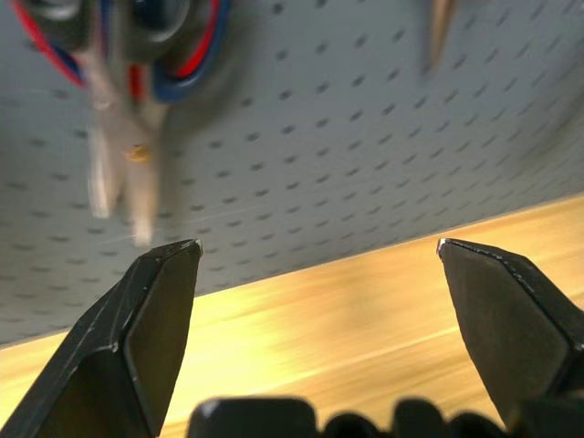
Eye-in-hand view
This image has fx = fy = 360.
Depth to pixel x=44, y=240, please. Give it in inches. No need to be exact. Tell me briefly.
Pixel x=44, y=240 is at a depth of 10 inches.

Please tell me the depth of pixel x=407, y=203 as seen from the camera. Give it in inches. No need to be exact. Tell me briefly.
The camera is separated from pixel x=407, y=203 by 12 inches.

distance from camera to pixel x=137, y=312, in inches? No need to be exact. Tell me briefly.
From the lens, pixel x=137, y=312 is about 3 inches away.

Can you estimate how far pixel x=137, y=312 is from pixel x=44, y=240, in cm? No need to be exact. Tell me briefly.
The segment joining pixel x=44, y=240 and pixel x=137, y=312 has a length of 23 centimetres.

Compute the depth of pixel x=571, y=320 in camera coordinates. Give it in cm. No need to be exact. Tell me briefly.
The estimated depth of pixel x=571, y=320 from the camera is 6 centimetres.

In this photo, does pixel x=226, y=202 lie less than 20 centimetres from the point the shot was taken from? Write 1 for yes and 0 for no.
0

